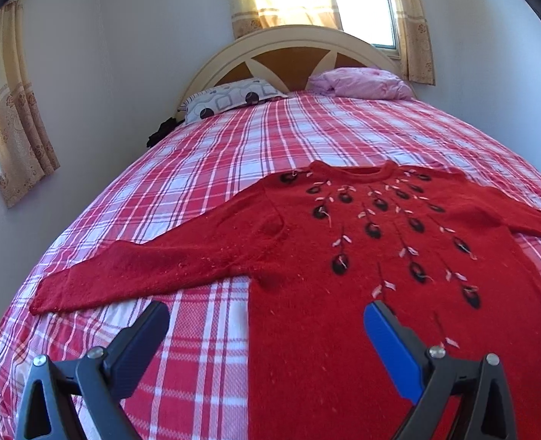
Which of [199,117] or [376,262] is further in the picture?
[199,117]

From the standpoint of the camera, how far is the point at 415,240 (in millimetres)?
241

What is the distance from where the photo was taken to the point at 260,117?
912mm

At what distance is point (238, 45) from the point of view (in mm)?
1341

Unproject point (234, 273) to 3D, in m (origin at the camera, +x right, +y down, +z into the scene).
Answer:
(-0.040, 0.058, 0.249)

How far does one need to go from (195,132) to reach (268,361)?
3.110 feet

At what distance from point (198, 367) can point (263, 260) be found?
5.21 inches

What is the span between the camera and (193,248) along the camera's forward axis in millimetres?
284

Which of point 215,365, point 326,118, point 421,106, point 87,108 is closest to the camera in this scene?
point 215,365

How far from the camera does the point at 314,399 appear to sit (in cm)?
13.0

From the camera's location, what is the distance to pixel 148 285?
245 mm

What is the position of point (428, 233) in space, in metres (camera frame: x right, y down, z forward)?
(0.199, 0.014, 0.244)

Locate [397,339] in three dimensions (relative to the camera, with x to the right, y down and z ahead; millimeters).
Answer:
(49, 44, 70)

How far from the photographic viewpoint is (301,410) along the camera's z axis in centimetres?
12.4

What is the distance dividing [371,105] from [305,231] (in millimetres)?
931

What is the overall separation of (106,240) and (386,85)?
1.497 metres

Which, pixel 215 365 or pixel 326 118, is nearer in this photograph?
pixel 215 365

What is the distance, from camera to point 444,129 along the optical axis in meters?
0.620

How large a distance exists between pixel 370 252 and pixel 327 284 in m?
0.066

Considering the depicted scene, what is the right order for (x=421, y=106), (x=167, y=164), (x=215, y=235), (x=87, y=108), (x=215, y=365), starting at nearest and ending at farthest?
1. (x=215, y=365)
2. (x=215, y=235)
3. (x=167, y=164)
4. (x=421, y=106)
5. (x=87, y=108)

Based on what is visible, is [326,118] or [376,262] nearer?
[376,262]

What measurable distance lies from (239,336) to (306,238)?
137 mm

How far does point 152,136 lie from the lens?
1.483 meters
